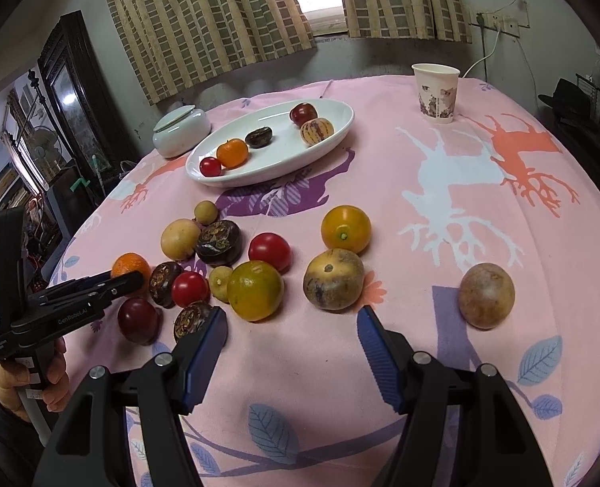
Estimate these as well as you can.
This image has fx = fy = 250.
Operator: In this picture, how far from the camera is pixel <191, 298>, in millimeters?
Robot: 177 mm
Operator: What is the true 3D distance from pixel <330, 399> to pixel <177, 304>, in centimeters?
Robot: 13.9 cm
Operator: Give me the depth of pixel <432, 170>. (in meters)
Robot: 0.224 m
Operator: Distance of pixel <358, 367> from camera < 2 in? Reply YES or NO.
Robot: NO
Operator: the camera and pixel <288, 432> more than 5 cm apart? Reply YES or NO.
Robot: YES
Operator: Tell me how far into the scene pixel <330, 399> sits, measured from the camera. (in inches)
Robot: 4.8 in
